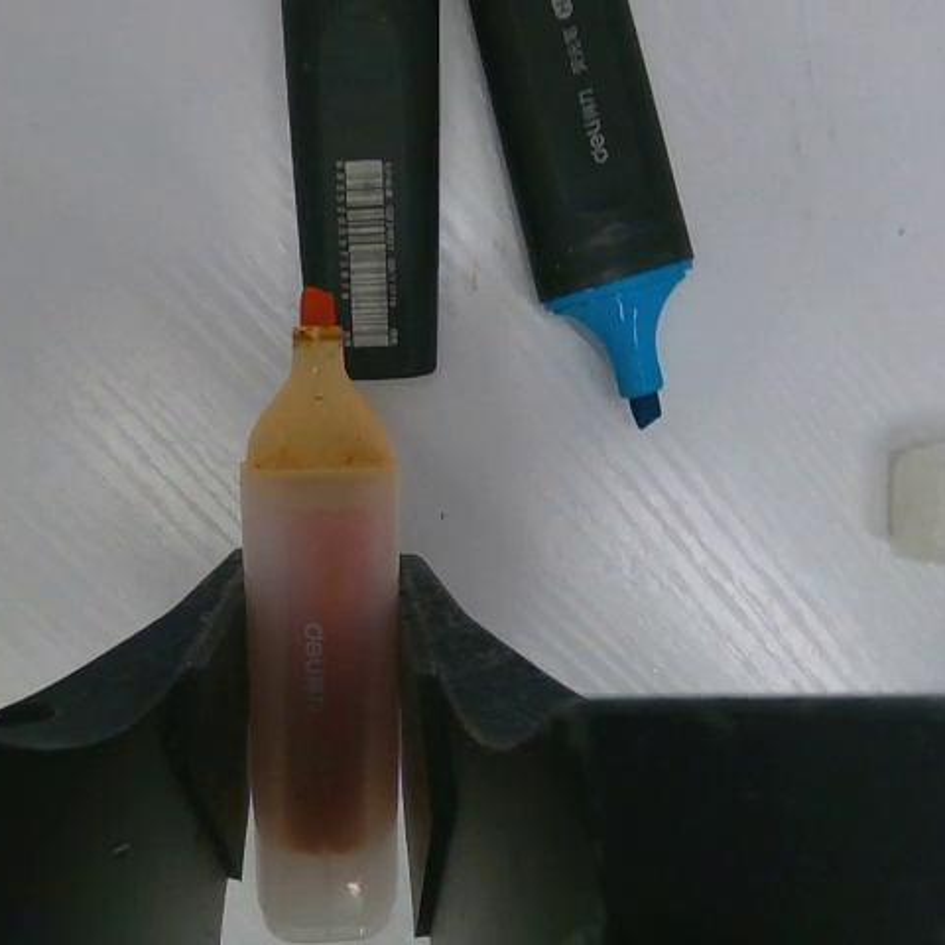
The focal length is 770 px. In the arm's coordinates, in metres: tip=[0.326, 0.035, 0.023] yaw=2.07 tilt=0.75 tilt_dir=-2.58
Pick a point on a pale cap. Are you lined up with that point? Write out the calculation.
Pale cap: at (936, 497)
Where the gripper would land, going straight down: (329, 567)
Gap right in the image ≈ 0.112 m
Gap up in the image ≈ 0.014 m
Image right, in the arm's axes = (cos(yaw), sin(yaw)) = (cos(2.07), sin(2.07)) = (-0.479, 0.878)
Image up, in the arm's axes = (-sin(yaw), cos(yaw)) = (-0.878, -0.479)
Move = gap right × image right + gap up × image up = 0.112 × (-0.479, 0.878) + 0.014 × (-0.878, -0.479) = (-0.066, 0.092) m
Goal = tip + move = (0.326, 0.035) + (-0.066, 0.092) = (0.260, 0.127) m
Distance to move = √((-0.066)² + 0.092²) = 0.113 m
Lined up (within 0.02 m)? 0.113 ≥ 0.02, so no
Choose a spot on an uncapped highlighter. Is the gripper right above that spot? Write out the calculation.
Uncapped highlighter: at (321, 512)
Where the gripper would land, going straight down: (329, 567)
Gap right in the image ≈ 0.002 m
Gap up in the image ≈ 0.016 m
Image right, in the arm's axes = (cos(yaw), sin(yaw)) = (cos(2.07), sin(2.07)) = (-0.479, 0.878)
Image up, in the arm's axes = (-sin(yaw), cos(yaw)) = (-0.878, -0.479)
Move = gap right × image right + gap up × image up = 0.002 × (-0.479, 0.878) + 0.016 × (-0.878, -0.479) = (-0.015, -0.006) m
Goal = tip + move = (0.326, 0.035) + (-0.015, -0.006) = (0.311, 0.029) m
Distance to move = √((-0.015)² + (-0.006)²) = 0.016 m
Lined up (within 0.02 m)? 0.016 < 0.02, so yes
